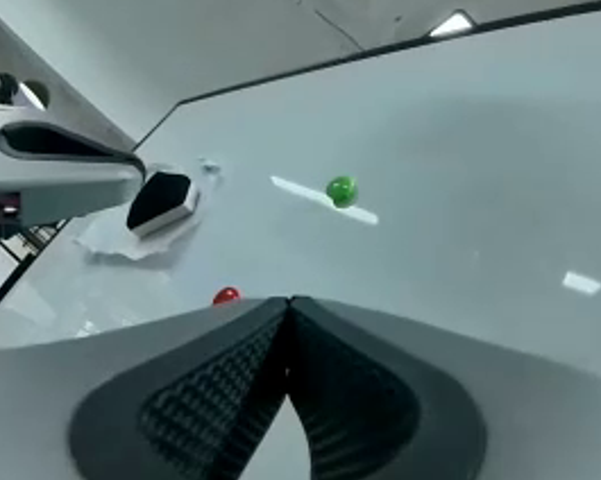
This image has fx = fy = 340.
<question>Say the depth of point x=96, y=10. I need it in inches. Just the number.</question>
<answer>99.1</answer>
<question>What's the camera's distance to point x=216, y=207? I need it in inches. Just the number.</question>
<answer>17.3</answer>
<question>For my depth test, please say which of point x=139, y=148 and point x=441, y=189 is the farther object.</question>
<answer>point x=139, y=148</answer>
